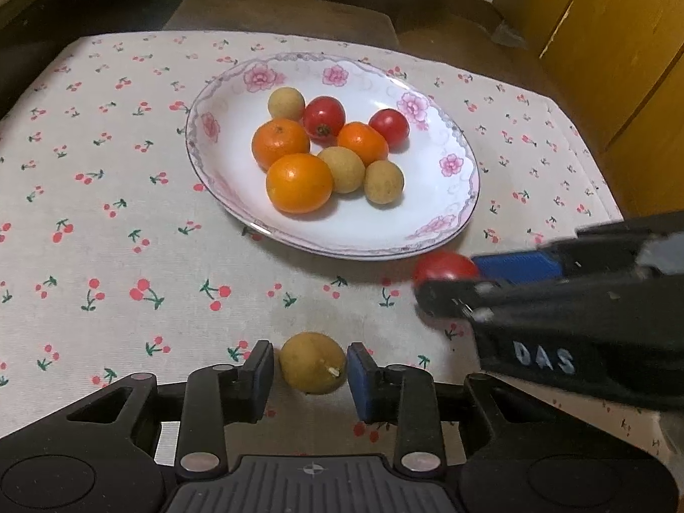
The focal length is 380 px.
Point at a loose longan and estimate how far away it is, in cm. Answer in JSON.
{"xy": [311, 362], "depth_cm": 15.1}
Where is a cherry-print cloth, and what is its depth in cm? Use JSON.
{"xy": [87, 227], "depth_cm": 18.9}
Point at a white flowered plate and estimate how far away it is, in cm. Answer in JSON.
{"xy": [363, 227], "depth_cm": 21.8}
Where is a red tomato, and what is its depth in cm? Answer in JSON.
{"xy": [443, 267], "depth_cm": 17.9}
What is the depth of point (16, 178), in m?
0.191
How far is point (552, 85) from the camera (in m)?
0.836
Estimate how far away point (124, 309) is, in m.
0.173
